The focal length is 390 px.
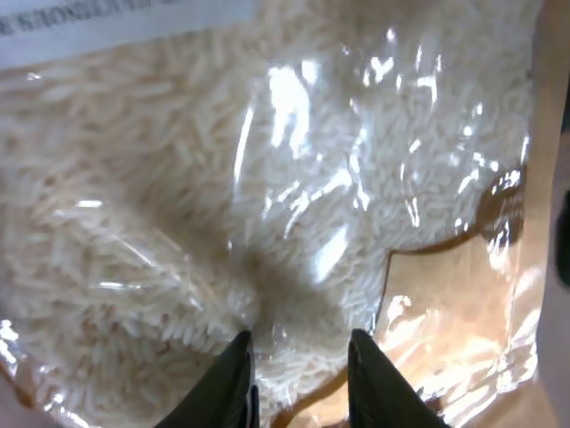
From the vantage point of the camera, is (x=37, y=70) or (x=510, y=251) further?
(x=510, y=251)

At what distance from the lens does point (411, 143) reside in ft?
0.316

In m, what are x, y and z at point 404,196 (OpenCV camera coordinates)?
(0.032, -0.005, 0.100)

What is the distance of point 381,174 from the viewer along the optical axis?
0.096 m

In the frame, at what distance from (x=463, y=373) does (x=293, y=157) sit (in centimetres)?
10.2

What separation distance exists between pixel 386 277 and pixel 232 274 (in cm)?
4.5

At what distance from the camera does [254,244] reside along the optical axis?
0.093 metres

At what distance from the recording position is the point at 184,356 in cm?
9.5

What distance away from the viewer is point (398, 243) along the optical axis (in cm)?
10.6

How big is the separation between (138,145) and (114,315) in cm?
3.8

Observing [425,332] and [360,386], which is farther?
[425,332]

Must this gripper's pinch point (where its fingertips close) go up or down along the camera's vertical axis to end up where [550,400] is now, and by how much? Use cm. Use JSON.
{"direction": "down", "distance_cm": 5.6}

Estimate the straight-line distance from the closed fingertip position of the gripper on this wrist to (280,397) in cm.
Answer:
2.4

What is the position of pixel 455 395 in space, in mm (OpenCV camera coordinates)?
(61, 65, 135)

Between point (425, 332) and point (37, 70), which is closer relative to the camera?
point (37, 70)

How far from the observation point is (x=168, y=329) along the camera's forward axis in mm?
92

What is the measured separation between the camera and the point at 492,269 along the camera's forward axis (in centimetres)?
11.7

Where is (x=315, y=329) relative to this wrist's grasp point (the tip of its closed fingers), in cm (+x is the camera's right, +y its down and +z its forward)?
(0.5, -0.2, 1.1)

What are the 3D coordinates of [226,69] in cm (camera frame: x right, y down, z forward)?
(-1.2, -2.9, 7.9)

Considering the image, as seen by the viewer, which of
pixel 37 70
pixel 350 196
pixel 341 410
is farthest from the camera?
pixel 341 410

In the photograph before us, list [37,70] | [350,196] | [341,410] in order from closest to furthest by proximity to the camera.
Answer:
[37,70]
[350,196]
[341,410]

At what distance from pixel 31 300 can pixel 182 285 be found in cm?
3.0

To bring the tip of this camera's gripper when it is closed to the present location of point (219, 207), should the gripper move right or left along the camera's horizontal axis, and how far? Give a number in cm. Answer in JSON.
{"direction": "left", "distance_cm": 1.8}

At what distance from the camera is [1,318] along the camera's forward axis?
8.1 cm

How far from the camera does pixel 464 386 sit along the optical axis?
13.5cm

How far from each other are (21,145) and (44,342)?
4.2 cm

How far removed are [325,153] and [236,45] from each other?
0.030m
